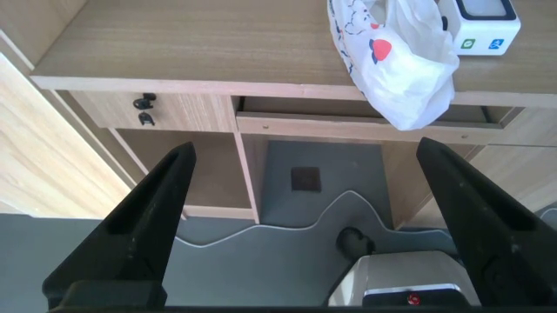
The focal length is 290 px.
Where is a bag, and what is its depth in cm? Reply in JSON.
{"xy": [399, 56], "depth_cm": 31.3}
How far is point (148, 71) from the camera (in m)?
0.44
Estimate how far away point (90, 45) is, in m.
0.47
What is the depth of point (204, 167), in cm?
97.9
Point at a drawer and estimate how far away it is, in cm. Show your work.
Location: (183, 111)
Opposite edges: (85, 109), (234, 113)
Size in the image = √((234 − 85)² + (113 − 109)²) = 149 px
Real size ≈ 26.9 cm
Depth = focal length × real size ÷ size in the image = 290 × 26.9 ÷ 149 = 52.4 cm
